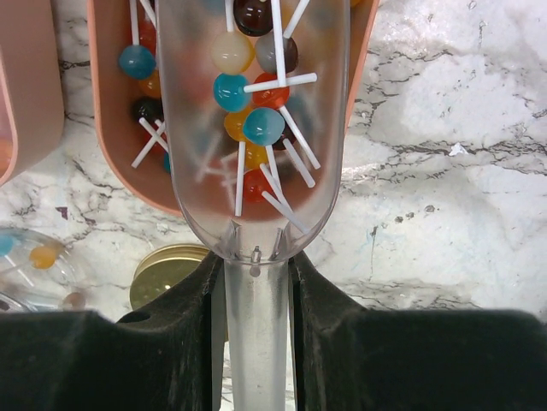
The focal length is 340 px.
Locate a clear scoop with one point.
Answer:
[256, 128]

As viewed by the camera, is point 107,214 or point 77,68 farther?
point 107,214

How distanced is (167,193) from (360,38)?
10.6cm

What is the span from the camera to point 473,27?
156mm

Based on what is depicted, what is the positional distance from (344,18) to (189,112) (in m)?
0.062

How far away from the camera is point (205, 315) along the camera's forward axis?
0.081m

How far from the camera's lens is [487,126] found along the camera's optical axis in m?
0.178

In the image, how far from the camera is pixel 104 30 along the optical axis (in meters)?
0.127

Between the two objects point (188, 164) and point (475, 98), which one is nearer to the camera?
point (188, 164)

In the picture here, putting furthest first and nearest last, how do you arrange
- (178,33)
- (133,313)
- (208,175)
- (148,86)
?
(148,86) → (208,175) → (178,33) → (133,313)

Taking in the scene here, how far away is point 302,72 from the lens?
117mm

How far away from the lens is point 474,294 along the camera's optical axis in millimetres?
234

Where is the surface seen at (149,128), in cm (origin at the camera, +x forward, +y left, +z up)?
(15.6, 5.9, 3.7)

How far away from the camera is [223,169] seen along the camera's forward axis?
0.128 metres

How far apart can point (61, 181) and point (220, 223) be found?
12.9cm

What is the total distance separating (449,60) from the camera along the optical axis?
16.3cm

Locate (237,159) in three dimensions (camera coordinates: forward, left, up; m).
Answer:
(0.129, 0.015, 0.018)
